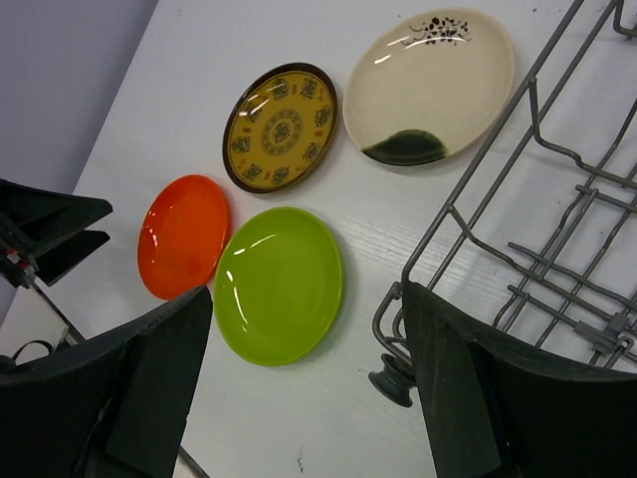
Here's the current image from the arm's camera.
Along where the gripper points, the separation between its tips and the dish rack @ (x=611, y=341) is 24 millimeters.
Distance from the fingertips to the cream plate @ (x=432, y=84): 274 millimeters.
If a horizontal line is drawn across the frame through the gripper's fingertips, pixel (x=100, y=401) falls below it.
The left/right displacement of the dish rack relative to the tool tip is 183 millimeters to the right.
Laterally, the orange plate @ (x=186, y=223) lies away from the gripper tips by 154 millimeters to the left.
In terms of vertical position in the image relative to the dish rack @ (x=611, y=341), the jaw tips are further up.
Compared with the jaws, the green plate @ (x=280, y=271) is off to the left.
